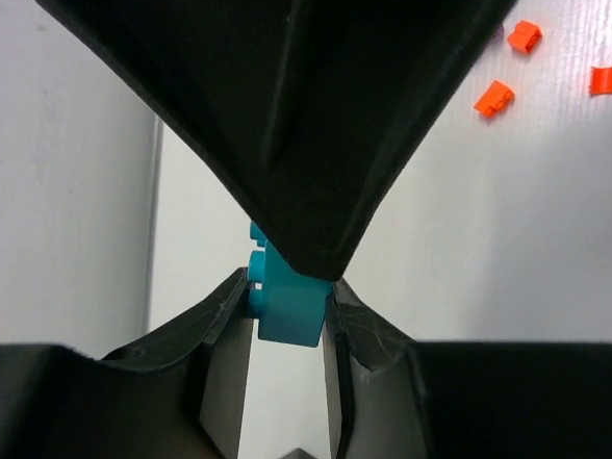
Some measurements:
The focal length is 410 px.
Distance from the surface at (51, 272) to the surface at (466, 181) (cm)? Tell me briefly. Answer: The surface at (51, 272) lies at a distance from the surface at (466, 181) of about 52.8 centimetres.
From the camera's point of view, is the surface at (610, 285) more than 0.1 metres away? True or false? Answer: true
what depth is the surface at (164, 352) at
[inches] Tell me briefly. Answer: The camera is separated from the surface at (164, 352) by 2.9 inches.
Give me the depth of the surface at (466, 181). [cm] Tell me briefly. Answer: The surface at (466, 181) lies at roughly 31.6 centimetres from the camera.
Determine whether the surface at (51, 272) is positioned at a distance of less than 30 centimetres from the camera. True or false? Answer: false
